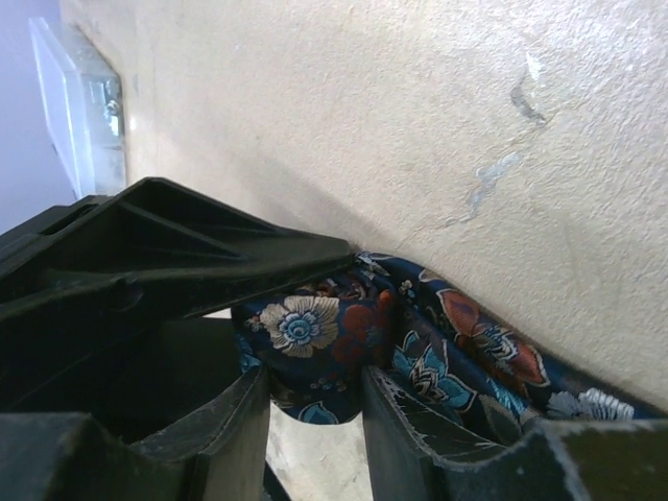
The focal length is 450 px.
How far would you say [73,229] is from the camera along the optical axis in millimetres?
127

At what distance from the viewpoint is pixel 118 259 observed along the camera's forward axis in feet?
0.48

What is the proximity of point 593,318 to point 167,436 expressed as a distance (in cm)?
9.4

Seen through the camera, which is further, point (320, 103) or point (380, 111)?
point (320, 103)

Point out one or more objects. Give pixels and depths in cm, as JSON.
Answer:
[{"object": "dark navy floral fabric necktie", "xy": [301, 326], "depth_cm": 13.7}]

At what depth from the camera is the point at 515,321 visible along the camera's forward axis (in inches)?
4.78

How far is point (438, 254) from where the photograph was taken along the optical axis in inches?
5.45

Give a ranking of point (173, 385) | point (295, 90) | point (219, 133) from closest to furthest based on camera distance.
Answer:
point (173, 385) → point (295, 90) → point (219, 133)

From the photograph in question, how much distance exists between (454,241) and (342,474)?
0.14m

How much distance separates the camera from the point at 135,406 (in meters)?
0.15

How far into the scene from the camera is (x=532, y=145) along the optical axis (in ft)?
0.35

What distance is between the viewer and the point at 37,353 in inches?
3.94

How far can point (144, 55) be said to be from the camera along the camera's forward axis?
0.34 m

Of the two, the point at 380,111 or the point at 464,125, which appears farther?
the point at 380,111

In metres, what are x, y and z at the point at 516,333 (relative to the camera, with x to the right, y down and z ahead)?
(0.049, 0.022, 0.122)

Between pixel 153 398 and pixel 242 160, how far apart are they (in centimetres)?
13.0

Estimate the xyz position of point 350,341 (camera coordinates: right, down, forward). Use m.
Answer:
(0.005, 0.028, 0.138)

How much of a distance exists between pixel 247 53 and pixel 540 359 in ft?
0.58
